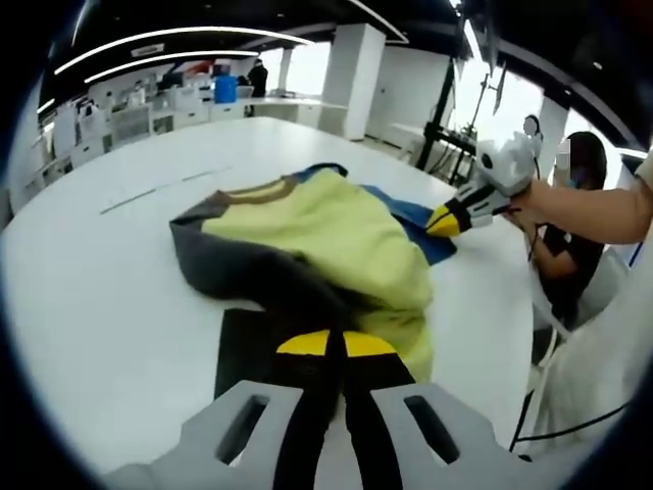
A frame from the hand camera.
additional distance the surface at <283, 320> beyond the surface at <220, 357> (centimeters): 3.3
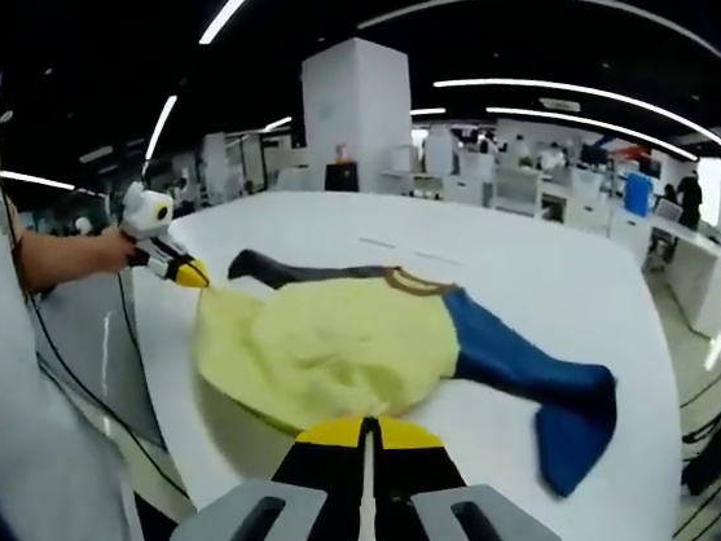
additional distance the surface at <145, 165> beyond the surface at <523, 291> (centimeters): 363.4
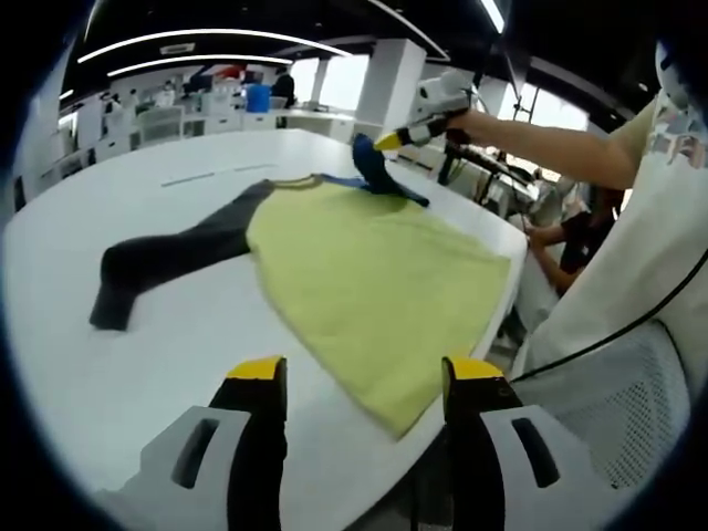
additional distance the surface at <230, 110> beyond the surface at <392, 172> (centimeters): 96.1
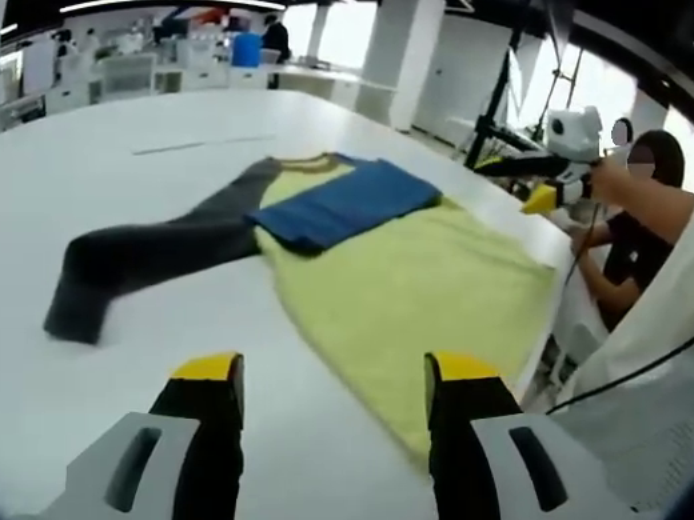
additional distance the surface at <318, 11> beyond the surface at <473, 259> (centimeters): 382.3
